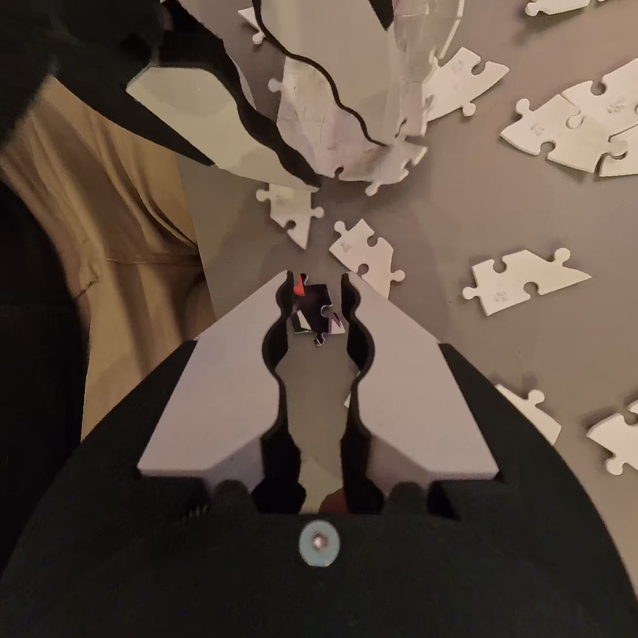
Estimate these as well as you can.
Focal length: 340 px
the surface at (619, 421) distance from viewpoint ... 5.4 inches
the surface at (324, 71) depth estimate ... 4.4 inches
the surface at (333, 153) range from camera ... 7.0 inches
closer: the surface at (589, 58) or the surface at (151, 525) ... the surface at (151, 525)
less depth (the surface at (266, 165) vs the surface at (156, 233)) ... the surface at (266, 165)
